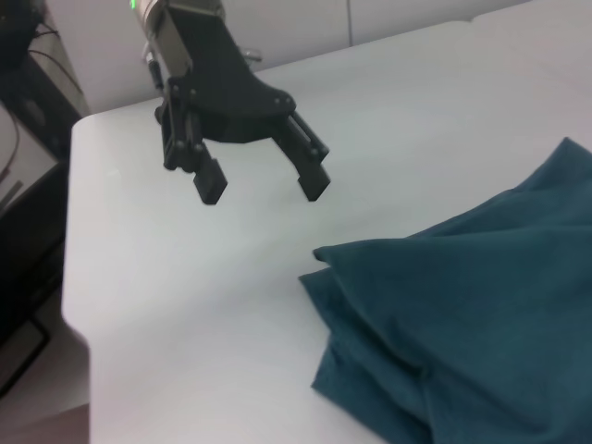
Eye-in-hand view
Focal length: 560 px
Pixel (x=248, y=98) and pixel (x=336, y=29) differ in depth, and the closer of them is pixel (x=248, y=98).
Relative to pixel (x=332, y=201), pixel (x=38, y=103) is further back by 115 centimetres.
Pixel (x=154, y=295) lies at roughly 49 centimetres from the camera.
